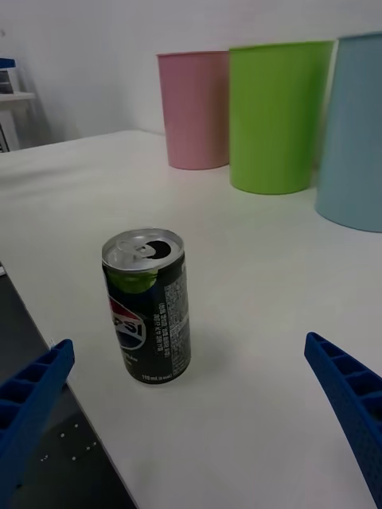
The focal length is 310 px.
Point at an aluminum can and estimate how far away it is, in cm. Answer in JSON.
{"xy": [147, 307], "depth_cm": 18.8}
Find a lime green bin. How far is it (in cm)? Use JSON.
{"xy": [278, 115], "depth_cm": 48.1}
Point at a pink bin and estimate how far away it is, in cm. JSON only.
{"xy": [195, 107], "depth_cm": 62.6}
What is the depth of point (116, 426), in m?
0.202
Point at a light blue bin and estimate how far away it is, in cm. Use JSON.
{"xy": [355, 132], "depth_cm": 37.7}
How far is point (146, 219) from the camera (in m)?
0.478
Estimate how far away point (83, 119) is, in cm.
145.3
